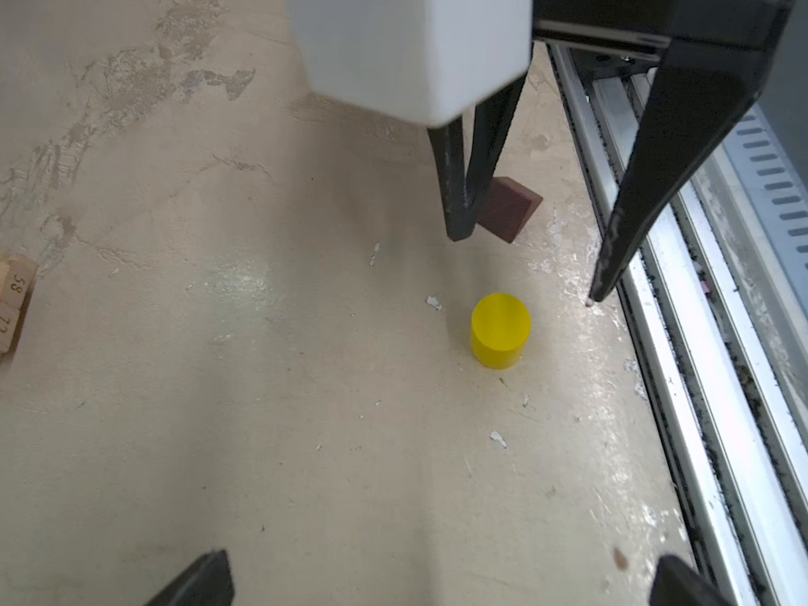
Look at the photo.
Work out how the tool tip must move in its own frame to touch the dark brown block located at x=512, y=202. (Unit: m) 0.047 m right, then 0.003 m up, then 0.204 m forward.
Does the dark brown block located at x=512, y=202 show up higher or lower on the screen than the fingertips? Higher.
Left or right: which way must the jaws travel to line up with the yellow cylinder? Right.
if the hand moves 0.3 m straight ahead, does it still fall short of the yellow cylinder No.
